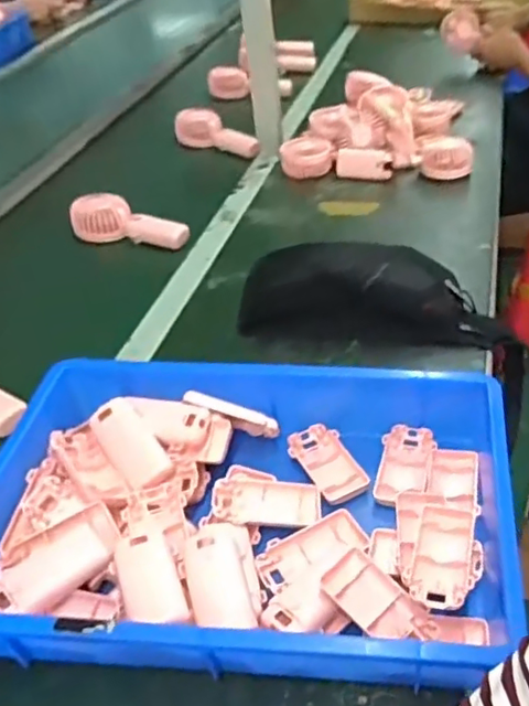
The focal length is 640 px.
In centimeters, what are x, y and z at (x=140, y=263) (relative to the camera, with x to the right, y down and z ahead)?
(-17.8, -12.6, 103.1)

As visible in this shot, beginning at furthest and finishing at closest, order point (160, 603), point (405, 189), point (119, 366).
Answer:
point (405, 189) → point (119, 366) → point (160, 603)

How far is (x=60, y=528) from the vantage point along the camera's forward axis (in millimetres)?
546

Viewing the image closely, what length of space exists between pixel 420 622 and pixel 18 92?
1.928m

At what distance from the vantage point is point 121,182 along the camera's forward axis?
1.253 m

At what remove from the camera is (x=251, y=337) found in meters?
0.799

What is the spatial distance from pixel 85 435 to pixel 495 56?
4.305ft

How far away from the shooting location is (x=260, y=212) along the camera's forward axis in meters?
1.066

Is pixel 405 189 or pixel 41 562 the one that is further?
pixel 405 189

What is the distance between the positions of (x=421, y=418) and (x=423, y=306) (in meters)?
0.208

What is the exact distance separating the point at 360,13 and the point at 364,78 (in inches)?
35.00

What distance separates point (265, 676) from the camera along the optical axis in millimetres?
463

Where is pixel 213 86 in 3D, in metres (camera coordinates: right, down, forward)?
(-0.098, -0.562, 1.530)

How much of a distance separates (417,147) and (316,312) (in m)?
0.479

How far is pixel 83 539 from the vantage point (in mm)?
537

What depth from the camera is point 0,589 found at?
0.506 m

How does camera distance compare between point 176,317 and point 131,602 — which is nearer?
point 131,602

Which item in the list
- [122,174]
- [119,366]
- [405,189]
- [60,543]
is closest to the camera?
[60,543]

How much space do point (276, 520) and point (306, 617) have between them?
0.115m

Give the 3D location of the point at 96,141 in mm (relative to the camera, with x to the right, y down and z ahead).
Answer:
(-311, -392, 1374)

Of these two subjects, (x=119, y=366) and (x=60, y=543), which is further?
(x=119, y=366)

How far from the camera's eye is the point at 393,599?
18.21 inches

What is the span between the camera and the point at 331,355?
768 millimetres
